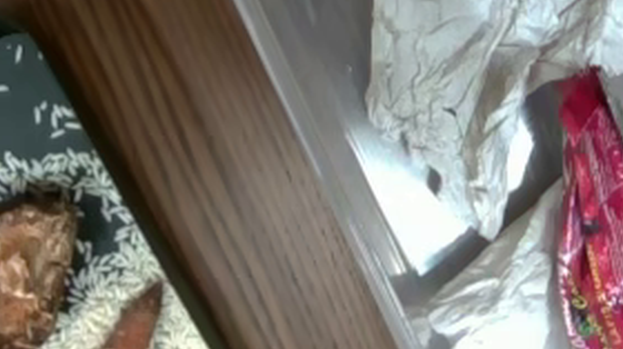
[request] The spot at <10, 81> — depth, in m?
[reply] It's roughly 0.291 m from the lens.
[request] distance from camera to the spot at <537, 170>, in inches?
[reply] Close to 11.3 in.
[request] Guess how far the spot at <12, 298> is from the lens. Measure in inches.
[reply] It's about 11.4 in away.
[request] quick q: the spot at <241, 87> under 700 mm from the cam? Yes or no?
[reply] Yes
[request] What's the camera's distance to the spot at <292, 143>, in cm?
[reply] Roughly 30.5 cm from the viewpoint.
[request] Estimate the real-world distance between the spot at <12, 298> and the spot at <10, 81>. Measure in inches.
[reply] approx 3.4 in
